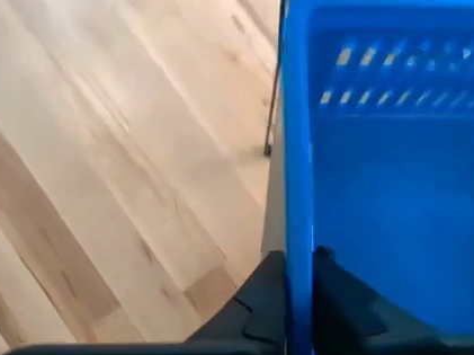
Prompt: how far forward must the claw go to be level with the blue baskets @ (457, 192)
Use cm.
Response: Approx. 4.9 centimeters.

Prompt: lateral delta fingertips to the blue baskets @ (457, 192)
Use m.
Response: Right by 0.072 meters.

